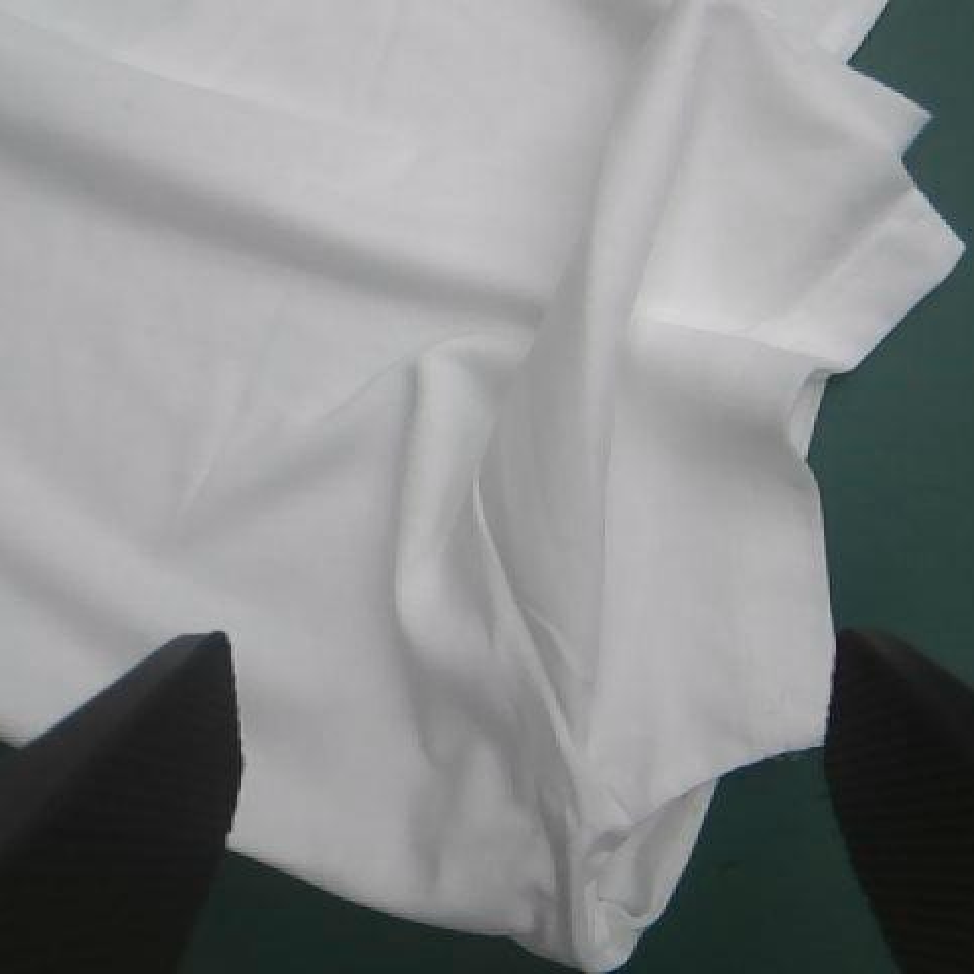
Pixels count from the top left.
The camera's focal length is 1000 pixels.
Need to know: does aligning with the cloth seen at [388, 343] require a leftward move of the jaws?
Yes
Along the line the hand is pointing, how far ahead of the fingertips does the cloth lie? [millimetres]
Approximately 169 mm
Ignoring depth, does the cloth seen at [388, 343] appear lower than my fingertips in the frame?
No
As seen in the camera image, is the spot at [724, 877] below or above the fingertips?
Below
